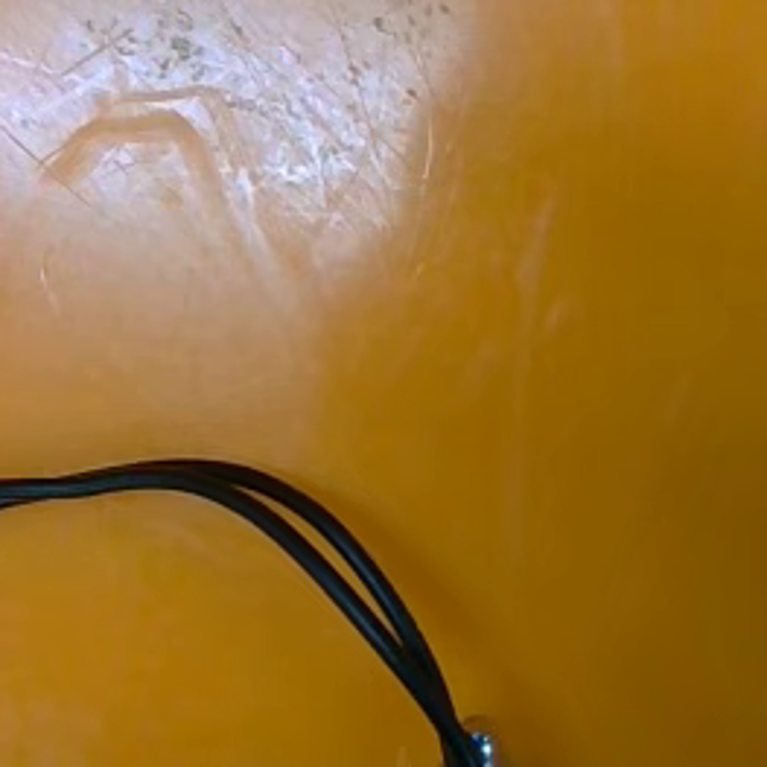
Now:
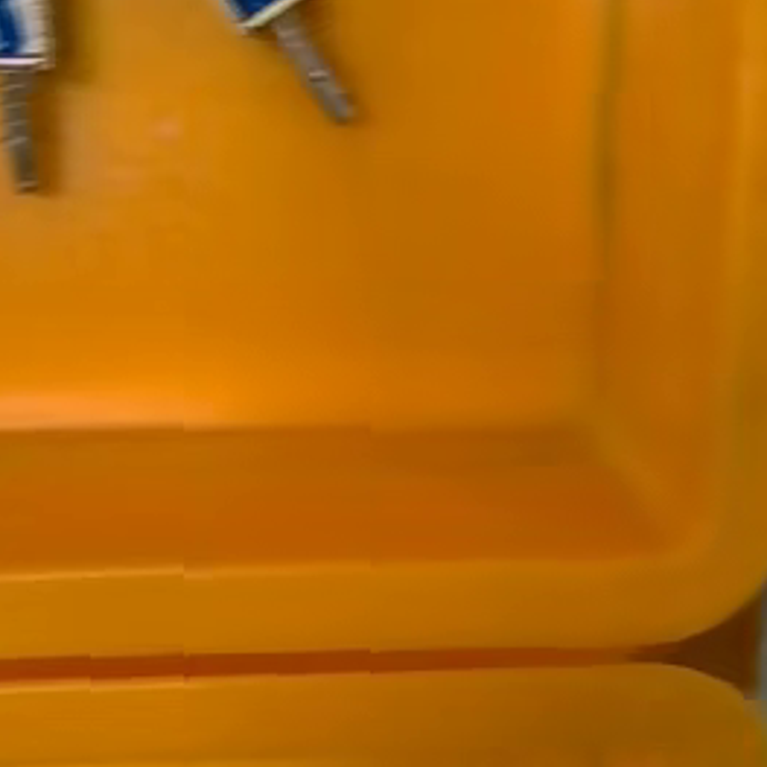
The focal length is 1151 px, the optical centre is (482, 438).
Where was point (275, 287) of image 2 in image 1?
out of view
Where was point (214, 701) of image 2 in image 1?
out of view
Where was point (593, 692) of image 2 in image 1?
out of view
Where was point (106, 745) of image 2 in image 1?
out of view
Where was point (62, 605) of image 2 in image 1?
out of view
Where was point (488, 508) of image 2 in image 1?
out of view
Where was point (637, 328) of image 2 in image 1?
out of view
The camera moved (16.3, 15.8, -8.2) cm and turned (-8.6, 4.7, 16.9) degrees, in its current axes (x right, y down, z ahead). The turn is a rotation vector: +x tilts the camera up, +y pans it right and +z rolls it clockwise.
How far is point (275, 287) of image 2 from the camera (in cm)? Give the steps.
Match in image 1: out of view, so can't triangulate
Estimated depth ~ 23.1 cm
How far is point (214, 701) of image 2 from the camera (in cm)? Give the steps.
Match in image 1: out of view, so can't triangulate
Estimated depth ~ 18.3 cm
